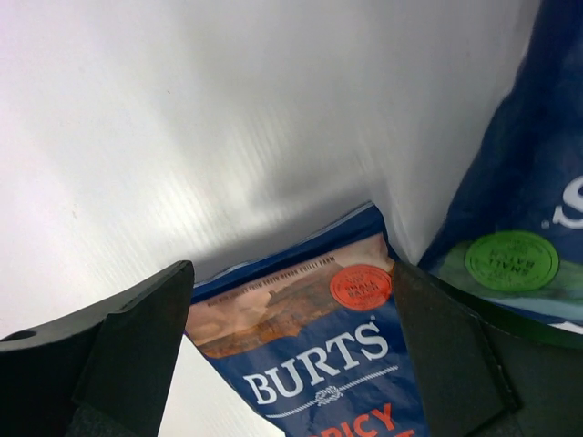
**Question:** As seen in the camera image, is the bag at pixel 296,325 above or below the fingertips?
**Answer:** below

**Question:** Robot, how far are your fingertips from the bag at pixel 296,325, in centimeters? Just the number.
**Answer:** 4.7

